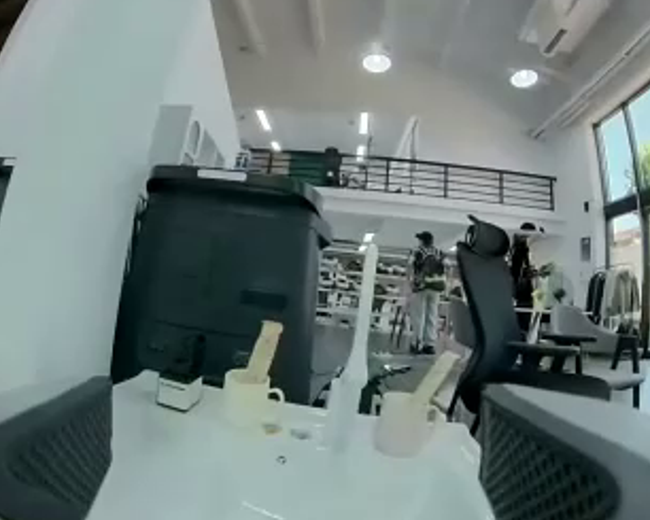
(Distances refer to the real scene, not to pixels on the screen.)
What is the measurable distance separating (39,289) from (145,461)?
0.396 metres

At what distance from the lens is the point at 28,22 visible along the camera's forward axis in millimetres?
866

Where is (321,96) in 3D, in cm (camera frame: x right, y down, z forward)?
(-2.5, -325.4, 591.0)

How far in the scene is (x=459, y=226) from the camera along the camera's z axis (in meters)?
5.984

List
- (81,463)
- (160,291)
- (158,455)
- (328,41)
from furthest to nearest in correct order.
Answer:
(328,41), (160,291), (158,455), (81,463)

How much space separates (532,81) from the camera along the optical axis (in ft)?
15.846

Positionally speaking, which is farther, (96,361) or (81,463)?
(96,361)

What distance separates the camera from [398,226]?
6.105 meters

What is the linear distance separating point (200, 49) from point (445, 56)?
4.926m

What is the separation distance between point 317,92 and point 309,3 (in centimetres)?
171.8

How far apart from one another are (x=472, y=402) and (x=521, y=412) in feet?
4.502

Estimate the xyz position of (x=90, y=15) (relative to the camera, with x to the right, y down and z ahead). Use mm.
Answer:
(-586, -613, 550)

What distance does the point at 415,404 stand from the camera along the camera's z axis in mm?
546

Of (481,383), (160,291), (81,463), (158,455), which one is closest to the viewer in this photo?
(81,463)

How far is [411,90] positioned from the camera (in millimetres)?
5814

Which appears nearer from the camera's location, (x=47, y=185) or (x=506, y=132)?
(x=47, y=185)

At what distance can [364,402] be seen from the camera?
3.866 ft

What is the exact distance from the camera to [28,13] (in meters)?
0.857

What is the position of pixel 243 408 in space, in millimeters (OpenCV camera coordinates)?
(-144, 273, 550)

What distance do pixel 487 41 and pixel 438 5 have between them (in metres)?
1.147

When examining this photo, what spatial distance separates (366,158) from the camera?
6.240 m

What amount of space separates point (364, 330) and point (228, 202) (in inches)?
22.92

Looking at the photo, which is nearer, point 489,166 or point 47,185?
point 47,185
